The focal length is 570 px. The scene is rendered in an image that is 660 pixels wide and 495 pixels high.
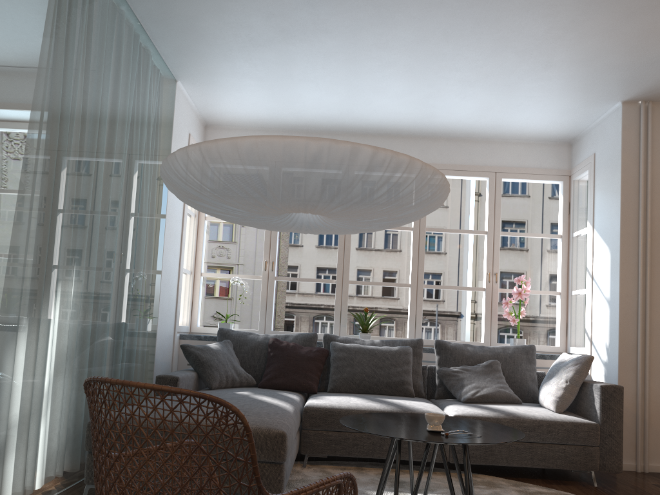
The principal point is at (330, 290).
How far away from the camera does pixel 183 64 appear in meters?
4.17

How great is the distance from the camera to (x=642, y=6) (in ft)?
10.4

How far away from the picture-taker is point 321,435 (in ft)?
12.0

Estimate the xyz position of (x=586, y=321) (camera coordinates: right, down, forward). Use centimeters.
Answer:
(217, 27, 480)

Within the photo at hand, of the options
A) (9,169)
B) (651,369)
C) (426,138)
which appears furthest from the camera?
(426,138)

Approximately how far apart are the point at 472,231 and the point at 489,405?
188 centimetres

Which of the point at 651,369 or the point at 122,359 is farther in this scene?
the point at 651,369

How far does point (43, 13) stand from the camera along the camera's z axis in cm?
250

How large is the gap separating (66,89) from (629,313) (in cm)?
400

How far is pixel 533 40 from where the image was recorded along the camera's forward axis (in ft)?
11.8

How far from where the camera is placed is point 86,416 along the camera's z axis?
3155 mm

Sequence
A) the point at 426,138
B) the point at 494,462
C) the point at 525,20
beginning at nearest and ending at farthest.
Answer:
the point at 525,20 → the point at 494,462 → the point at 426,138

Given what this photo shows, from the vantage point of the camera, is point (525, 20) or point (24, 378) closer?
point (24, 378)

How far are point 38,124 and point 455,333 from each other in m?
56.1

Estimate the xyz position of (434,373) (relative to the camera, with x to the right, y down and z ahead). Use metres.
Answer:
(0.85, 0.68, 4.63)

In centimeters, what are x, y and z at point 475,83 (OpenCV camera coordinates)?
(108, -153, 423)

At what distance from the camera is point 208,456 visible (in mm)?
1423

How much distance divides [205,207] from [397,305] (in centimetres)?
5676

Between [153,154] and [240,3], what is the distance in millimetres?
1216

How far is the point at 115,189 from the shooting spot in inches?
133

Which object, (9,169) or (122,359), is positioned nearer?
(9,169)

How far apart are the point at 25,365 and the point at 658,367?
13.7ft

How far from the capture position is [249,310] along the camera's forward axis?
6219 cm
